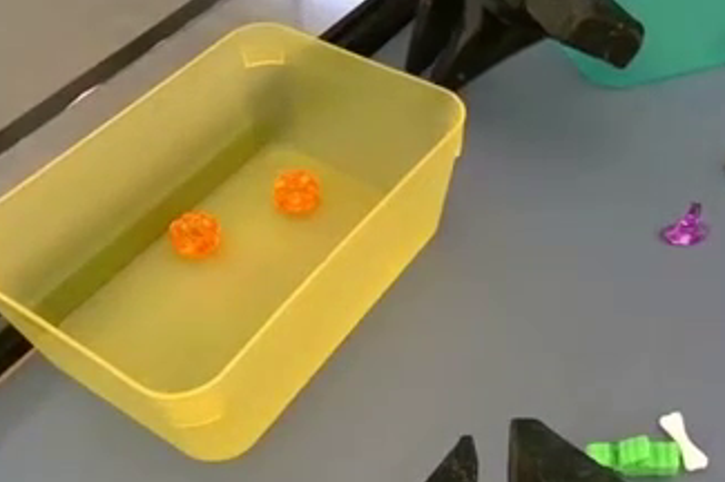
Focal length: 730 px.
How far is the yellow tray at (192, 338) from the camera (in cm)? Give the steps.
Actual size ≈ 13.5 cm
Edges: (119, 114), (359, 318)
Apparent size = sqrt((359 - 119)^2 + (318 - 114)^2) = 315 px
Distance = focal length * actual size / apparent size = 730 * 13.5 / 315 = 31.3 cm
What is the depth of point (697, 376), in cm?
31.1
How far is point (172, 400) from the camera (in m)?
0.23
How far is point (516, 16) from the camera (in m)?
0.36
